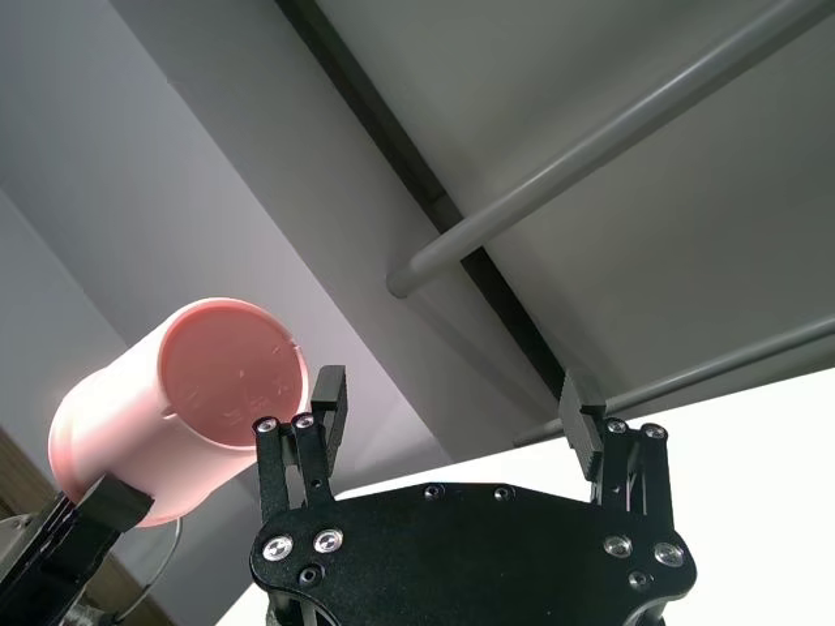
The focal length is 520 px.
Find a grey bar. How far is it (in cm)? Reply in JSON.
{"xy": [718, 72], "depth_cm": 56.1}
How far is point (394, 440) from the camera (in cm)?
79.0
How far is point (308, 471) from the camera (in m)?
0.129
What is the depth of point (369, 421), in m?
0.796
